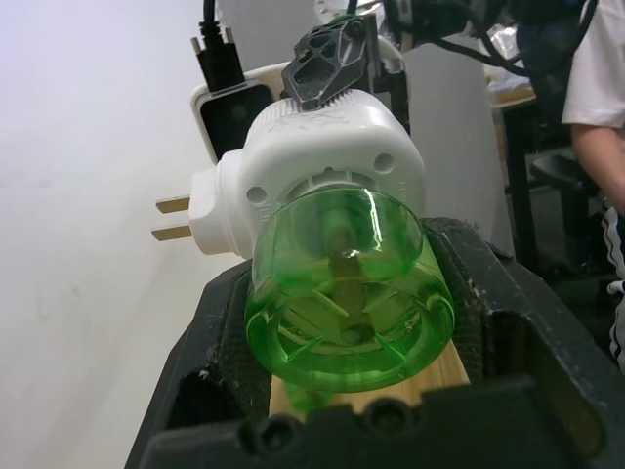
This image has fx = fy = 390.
<question>What's the range from the camera to point (x=250, y=86)? I need it in inches. No need to be exact.</question>
<answer>roughly 8 inches</answer>
<question>Is point (x=353, y=224) less than 2 inches out from the lens? Yes or no?</question>
<answer>no</answer>
<question>depth of point (x=312, y=130)
I need it in inches. No need to be exact.</question>
<answer>roughly 4 inches</answer>
<question>How far back from the lens is point (x=604, y=21)? I need it in inches. No need to be exact.</question>
<answer>roughly 27 inches</answer>
<question>How far back is point (x=358, y=117) relative to point (x=514, y=268), as seen by the camera? I need it in inches. No need to be exact.</question>
<answer>roughly 1 inch</answer>
<question>Tell me the distance from the viewpoint to point (x=269, y=101). I need it in inches. No need to be exact.</question>
<answer>roughly 8 inches</answer>
<question>How far from point (x=312, y=130) is point (x=514, y=268)? I need it in inches. No need to be exact.</question>
<answer>roughly 2 inches</answer>
